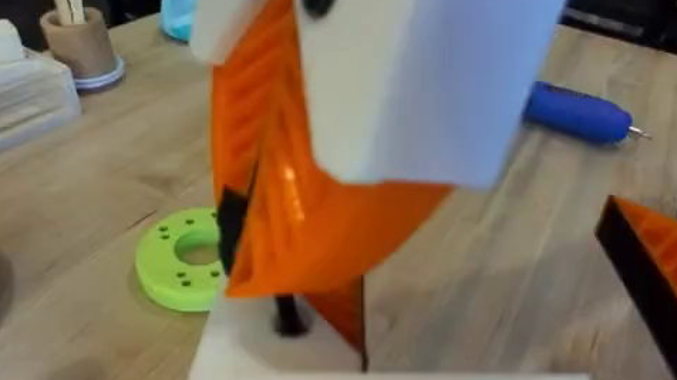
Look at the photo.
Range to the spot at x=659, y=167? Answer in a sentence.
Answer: The spot at x=659, y=167 appears at a camera distance of 53.0 centimeters.
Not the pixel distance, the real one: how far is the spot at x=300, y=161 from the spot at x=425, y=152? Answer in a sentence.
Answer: Between the spot at x=300, y=161 and the spot at x=425, y=152, the distance is 3.5 centimeters.
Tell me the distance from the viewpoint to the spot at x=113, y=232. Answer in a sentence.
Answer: The z-distance from the camera to the spot at x=113, y=232 is 39.8 centimeters.
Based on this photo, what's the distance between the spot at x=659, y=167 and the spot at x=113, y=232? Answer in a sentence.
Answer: Going straight from the spot at x=659, y=167 to the spot at x=113, y=232 covers 52.6 centimeters.
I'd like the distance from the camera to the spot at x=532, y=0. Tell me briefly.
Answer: The depth at the spot at x=532, y=0 is 8.8 centimeters.
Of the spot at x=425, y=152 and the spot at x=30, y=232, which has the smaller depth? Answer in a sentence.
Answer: Measured from the camera, the closer of the spot at x=425, y=152 and the spot at x=30, y=232 is the spot at x=425, y=152.
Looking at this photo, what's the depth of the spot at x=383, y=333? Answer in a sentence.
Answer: Looking through the camera, the spot at x=383, y=333 is about 34.2 centimeters away.
